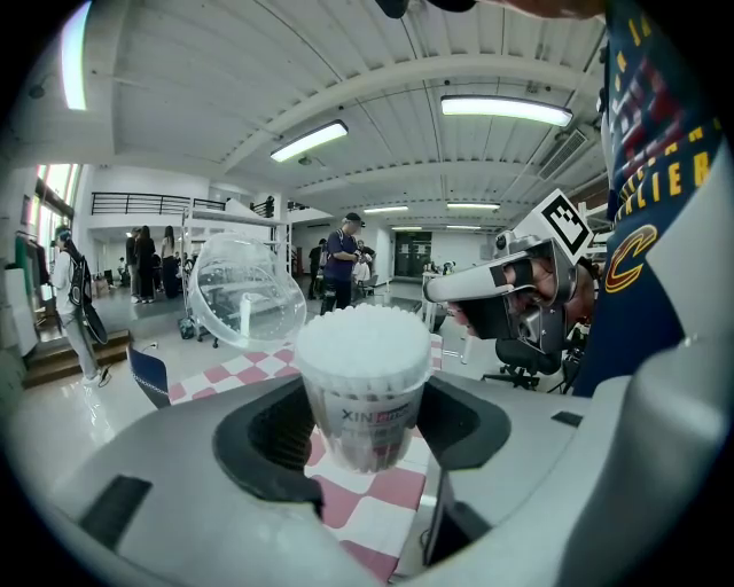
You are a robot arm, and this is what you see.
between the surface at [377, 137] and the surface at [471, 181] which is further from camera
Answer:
The surface at [471, 181]
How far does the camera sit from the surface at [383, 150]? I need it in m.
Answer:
Around 2.4 m
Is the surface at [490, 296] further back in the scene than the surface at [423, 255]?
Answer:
No
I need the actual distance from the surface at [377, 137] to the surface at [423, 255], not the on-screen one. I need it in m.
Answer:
Around 4.3 m
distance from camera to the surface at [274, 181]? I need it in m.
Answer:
Around 3.4 m
